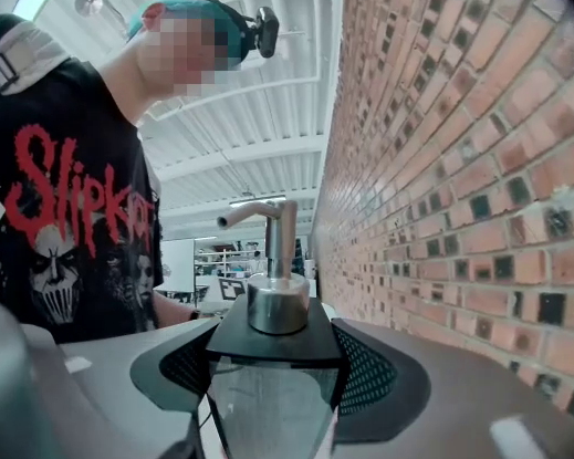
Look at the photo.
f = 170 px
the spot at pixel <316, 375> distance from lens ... 6.5 centimeters
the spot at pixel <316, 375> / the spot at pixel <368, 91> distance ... 73.0 centimeters
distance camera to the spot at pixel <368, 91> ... 45.8 centimeters
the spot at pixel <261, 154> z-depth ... 219.6 centimeters
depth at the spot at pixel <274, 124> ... 191.7 centimeters
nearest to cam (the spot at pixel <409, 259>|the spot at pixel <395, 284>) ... the spot at pixel <409, 259>
